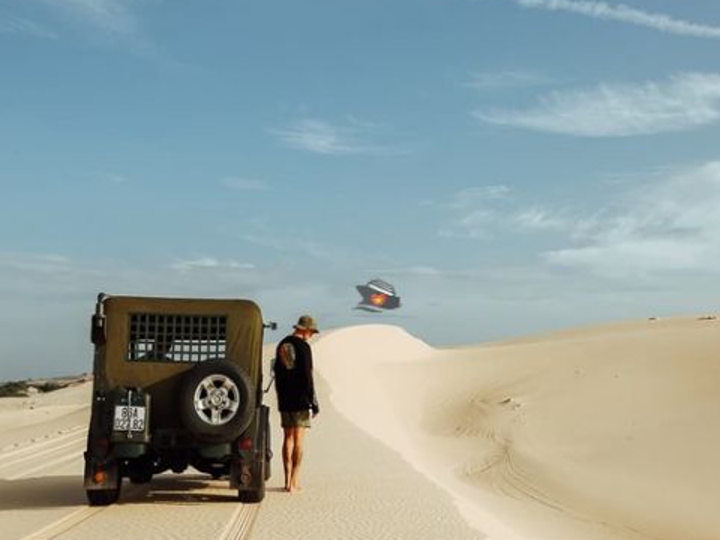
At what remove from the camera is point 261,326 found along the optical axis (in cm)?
1158

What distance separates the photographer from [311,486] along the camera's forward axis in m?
13.4

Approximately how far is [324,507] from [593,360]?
2622 centimetres

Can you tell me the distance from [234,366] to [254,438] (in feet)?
3.33

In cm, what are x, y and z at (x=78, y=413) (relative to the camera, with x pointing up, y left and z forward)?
(-532, 1044, 3474)

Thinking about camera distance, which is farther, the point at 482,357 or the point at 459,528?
the point at 482,357

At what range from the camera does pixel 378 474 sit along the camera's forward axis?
15308mm

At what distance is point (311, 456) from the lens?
1867 centimetres

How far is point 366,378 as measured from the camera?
39.8 meters

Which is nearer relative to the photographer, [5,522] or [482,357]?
[5,522]

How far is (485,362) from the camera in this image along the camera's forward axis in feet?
135

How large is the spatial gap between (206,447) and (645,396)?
21.1 meters

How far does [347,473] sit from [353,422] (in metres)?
11.5

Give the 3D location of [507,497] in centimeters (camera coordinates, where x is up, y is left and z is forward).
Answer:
(-412, -267, 1677)

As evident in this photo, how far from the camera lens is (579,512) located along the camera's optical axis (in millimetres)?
15372

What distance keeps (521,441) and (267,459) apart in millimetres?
13995

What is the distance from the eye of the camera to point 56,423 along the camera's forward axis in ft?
105

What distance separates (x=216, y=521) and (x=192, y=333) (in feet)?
7.69

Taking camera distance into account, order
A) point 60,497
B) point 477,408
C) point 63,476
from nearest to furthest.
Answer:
1. point 60,497
2. point 63,476
3. point 477,408

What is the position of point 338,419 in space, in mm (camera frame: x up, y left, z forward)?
(-4343, 632, 27078)

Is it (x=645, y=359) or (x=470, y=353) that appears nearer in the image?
(x=645, y=359)

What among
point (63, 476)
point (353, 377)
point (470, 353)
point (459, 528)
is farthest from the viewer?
point (470, 353)

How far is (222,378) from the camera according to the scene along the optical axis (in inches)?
422
